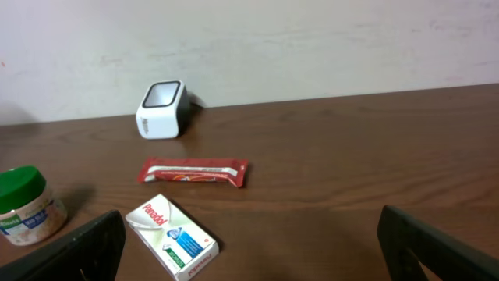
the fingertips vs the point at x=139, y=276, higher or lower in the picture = higher
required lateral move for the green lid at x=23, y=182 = left
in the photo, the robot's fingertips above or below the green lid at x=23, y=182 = below
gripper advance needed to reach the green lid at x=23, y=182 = 7.0 inches
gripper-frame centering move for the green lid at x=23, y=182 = left by 10.6 inches, then down by 3.9 inches
